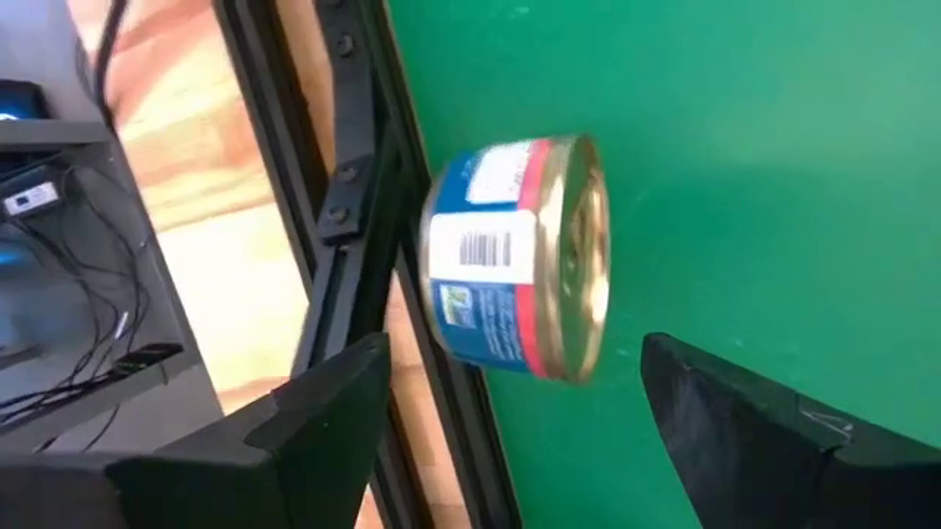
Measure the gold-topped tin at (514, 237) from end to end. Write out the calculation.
Real size ≈ 7.2 cm
Edges: (514, 141), (514, 371)
Apparent size = 371 - 141 = 230 px
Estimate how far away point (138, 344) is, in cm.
121.6
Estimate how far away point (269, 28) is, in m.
0.22
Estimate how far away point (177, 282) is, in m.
0.29
